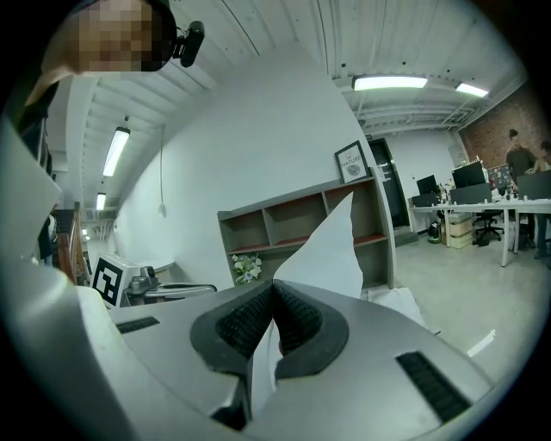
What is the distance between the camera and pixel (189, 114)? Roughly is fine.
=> 1.10 m
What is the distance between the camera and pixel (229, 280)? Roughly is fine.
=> 0.93 m
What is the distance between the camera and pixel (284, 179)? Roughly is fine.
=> 0.76 m
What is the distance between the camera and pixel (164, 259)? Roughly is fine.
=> 1.29 m
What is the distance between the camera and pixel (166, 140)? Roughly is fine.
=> 1.26 m
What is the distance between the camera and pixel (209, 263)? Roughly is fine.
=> 1.00 m
